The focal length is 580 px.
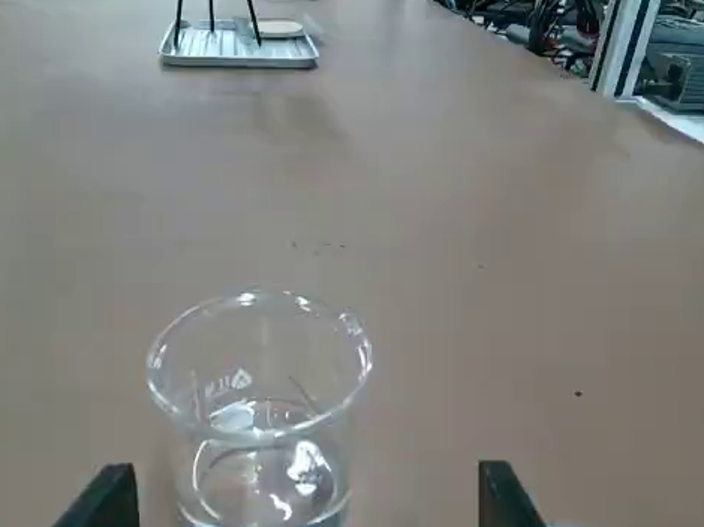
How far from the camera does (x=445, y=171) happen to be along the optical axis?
0.464 meters

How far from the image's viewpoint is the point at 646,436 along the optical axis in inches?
9.20

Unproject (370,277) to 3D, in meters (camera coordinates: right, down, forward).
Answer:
(0.010, 0.008, 0.321)

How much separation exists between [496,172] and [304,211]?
0.174 meters

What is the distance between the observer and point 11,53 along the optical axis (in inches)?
27.81

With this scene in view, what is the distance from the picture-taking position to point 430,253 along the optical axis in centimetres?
34.8

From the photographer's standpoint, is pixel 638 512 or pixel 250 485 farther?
pixel 638 512

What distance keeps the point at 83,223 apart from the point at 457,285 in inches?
8.98

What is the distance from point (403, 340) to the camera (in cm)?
27.6

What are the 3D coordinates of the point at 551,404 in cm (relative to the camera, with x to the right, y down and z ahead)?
(8.4, 6.0, 24.5)

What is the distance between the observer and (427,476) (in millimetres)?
209

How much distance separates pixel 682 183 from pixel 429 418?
36.6 centimetres

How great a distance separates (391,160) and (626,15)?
0.359m

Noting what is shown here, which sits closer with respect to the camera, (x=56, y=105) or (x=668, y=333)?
(x=668, y=333)

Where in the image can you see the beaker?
(261, 461)

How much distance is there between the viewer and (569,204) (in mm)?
426

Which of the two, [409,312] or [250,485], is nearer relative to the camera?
[250,485]

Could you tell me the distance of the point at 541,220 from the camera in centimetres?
39.8
